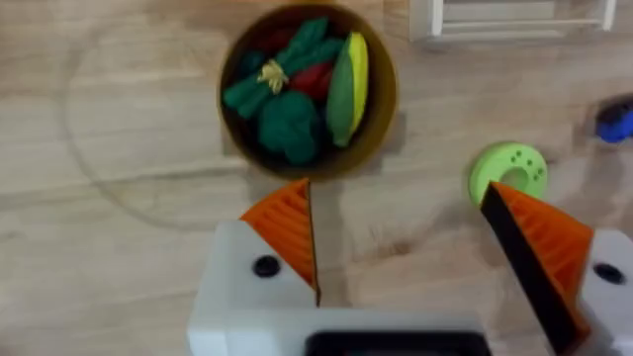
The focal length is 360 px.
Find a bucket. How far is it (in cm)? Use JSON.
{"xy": [337, 161], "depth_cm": 31.9}
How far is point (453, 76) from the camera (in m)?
0.387
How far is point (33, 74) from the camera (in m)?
0.322
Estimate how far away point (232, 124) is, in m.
0.280
